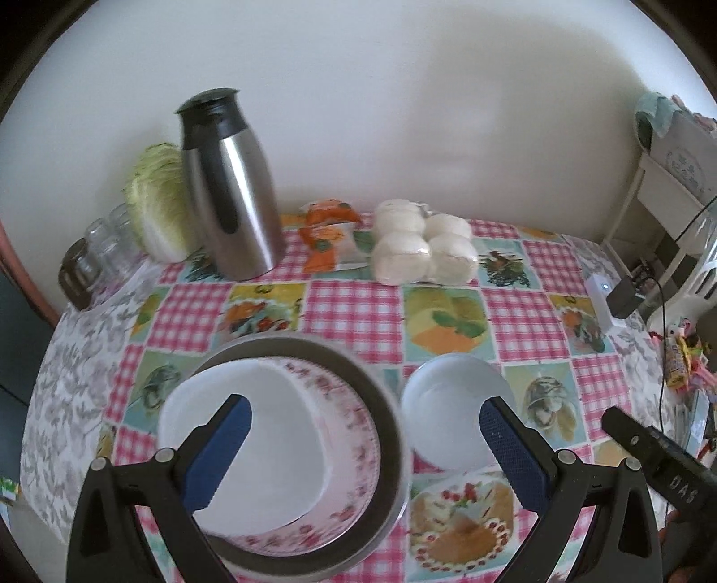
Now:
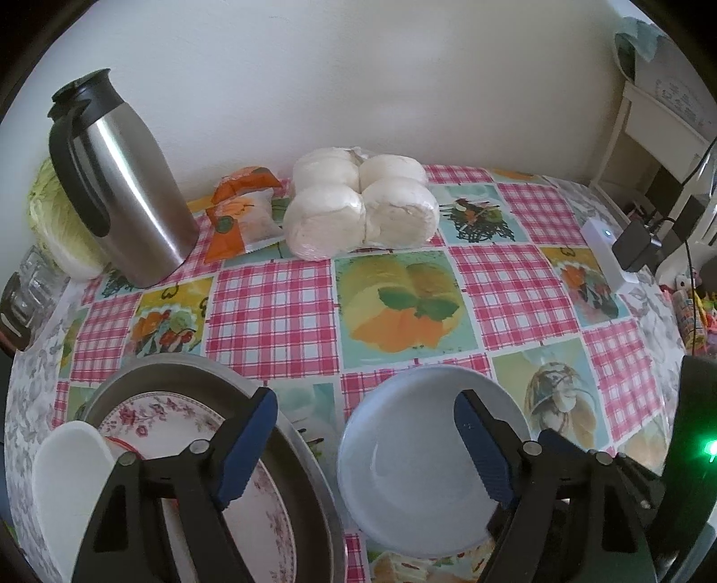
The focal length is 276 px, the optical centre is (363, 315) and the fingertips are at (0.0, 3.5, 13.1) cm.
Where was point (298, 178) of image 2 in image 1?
[383, 222]
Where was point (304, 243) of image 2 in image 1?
[386, 273]
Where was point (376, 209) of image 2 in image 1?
[438, 256]
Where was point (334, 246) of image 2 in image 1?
[404, 277]
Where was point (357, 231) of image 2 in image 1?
[422, 269]
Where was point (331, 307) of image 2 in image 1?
[399, 319]
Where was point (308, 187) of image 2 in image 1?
[392, 232]
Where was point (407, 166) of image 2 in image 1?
[459, 225]
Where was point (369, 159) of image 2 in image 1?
[433, 215]
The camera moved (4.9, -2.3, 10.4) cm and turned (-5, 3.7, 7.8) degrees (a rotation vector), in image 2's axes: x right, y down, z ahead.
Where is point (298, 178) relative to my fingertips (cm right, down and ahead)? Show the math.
Same point in image 1: (383, 222)
Lens distortion: too large to triangulate
Depth ≈ 25.1 cm
Right of the camera ≈ -6.6 cm
Down from the camera ≈ -14.1 cm
From the fingertips = (right, down, depth) - fingertips = (-6.6, -14.1, 25.1) - (0.0, 3.5, 13.1) = (-6.6, -17.6, 12.0) cm
Would closing now pinch that exact spot? no
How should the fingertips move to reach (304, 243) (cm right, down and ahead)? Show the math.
Same point in image 1: (386, 273)
Lens distortion: small
Corrected for the turn = (386, 273) rotated by (5, -3.7, -7.8) degrees = (361, 247)
Parallax in x = 361 - 304 = 57 px
Pixels from centre = 361 - 363 = -2 px
Depth = (focal length × move right - pixels from centre × move ahead) / parallax = (276 × 4.9 - (-2) × 10.4) / 57 = (1352.4 - (-20.8)) / 57 = 1373.2 / 57 = 24.1 cm
Right of the camera ≈ -5.3 cm
Down from the camera ≈ -6.5 cm
From the fingertips = (right, down, depth) - fingertips = (-5.3, -6.5, 24.1) - (0.0, 3.5, 13.1) = (-5.3, -10.0, 11.0) cm
Would closing now pinch that exact spot? no
